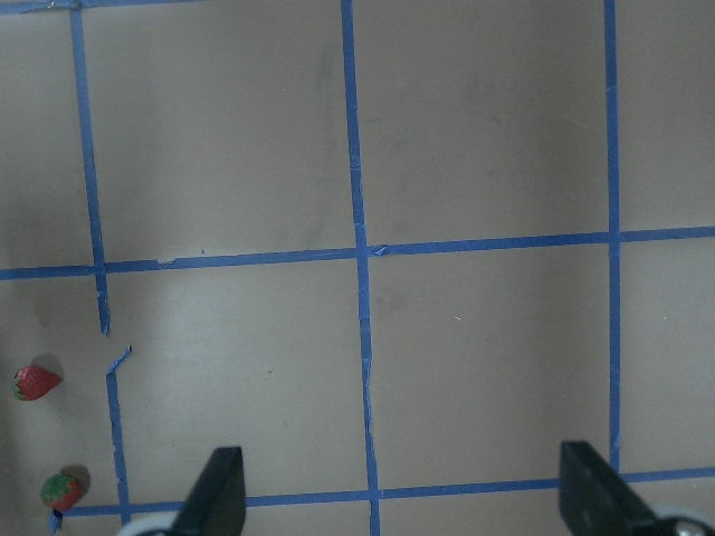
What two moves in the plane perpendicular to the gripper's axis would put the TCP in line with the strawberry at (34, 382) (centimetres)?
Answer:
31.0 centimetres to the left, 7.6 centimetres down.
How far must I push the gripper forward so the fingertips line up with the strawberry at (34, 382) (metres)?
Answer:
0.298 metres.
